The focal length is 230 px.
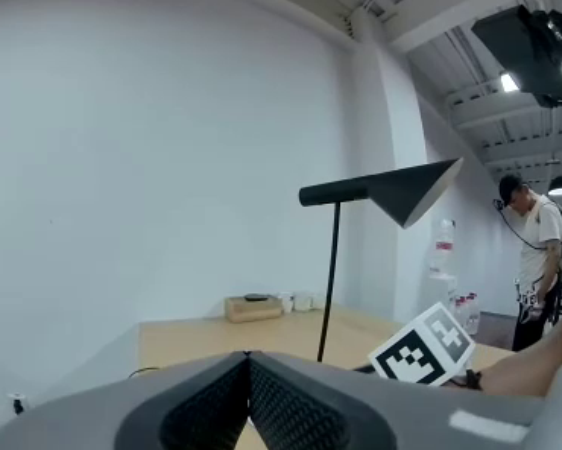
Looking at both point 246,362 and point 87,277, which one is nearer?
point 246,362

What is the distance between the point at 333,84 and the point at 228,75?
767 millimetres

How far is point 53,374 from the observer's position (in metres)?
0.51

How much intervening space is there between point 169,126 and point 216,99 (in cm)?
26.8

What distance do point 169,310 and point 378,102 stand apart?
1703mm

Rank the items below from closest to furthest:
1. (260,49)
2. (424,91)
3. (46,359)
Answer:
(46,359) → (260,49) → (424,91)

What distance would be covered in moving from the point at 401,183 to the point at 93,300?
3.258ft

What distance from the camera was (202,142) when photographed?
93.2 centimetres

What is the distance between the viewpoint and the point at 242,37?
3.517ft

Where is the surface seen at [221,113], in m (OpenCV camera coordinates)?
(-0.262, -0.521, 0.985)

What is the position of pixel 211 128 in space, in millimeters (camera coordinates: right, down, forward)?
(-296, -436, 957)

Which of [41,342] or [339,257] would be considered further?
[339,257]

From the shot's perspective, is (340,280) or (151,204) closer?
(151,204)

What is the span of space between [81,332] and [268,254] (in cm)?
86.9

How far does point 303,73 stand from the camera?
129.3 cm

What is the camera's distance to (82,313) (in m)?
0.62

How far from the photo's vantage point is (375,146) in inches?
56.38

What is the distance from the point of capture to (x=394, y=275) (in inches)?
50.49

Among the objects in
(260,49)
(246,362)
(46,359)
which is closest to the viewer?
(246,362)

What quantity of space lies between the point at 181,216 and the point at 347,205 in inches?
38.46

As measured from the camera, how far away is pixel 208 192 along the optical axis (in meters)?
0.94

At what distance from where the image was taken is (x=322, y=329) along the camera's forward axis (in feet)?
1.56

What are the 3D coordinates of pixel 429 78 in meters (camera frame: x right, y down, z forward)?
(1.814, -1.758, 2.361)
